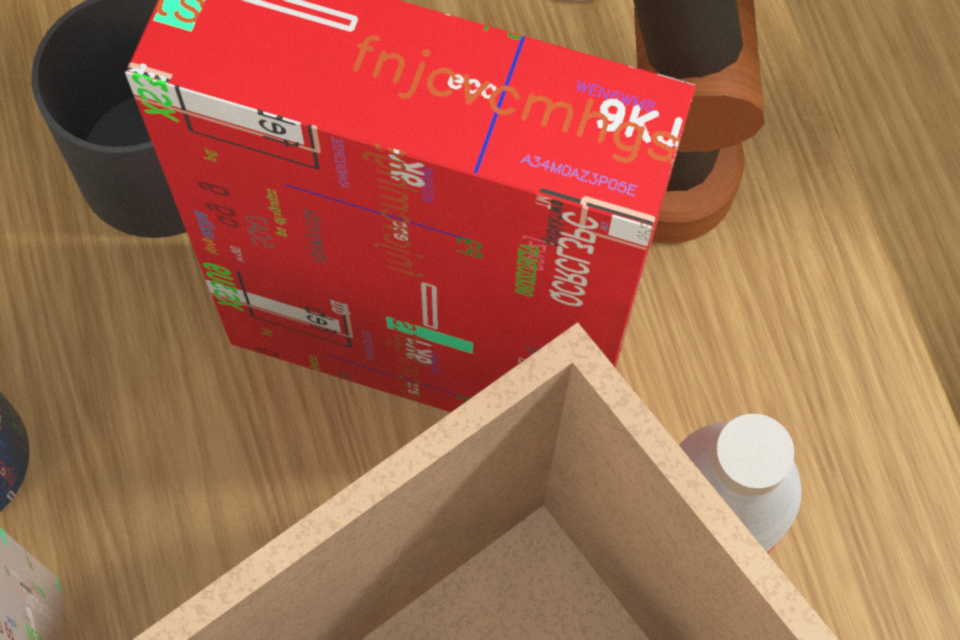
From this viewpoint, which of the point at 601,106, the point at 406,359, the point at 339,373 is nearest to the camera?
the point at 601,106

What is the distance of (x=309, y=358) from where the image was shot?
817 millimetres

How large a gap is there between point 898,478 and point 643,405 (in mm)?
270

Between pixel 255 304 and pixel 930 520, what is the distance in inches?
13.75

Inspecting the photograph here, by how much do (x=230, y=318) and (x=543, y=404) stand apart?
22.5 centimetres

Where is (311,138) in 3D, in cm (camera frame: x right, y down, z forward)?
(-5.9, -6.4, 57.4)

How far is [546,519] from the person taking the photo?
80.5 centimetres

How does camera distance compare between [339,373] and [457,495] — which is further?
[339,373]

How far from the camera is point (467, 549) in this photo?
0.772 m

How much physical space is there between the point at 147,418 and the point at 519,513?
0.196 metres

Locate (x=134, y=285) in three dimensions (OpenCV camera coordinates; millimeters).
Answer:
(-180, -18, 849)

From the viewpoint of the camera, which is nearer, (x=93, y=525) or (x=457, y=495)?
(x=457, y=495)

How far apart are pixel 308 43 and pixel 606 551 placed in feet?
0.958

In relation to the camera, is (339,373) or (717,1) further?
(339,373)

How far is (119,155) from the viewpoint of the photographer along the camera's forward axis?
76.7 cm

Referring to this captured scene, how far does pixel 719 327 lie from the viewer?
2.774 feet

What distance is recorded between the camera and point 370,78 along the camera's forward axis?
57.2cm

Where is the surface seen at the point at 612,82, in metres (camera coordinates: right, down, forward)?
(0.047, -0.083, 0.573)

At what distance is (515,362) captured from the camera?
72.5 centimetres

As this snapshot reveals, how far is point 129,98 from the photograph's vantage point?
88.3 centimetres

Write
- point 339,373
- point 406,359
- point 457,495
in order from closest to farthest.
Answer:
point 457,495 < point 406,359 < point 339,373

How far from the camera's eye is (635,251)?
57.6cm

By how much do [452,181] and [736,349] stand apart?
313mm
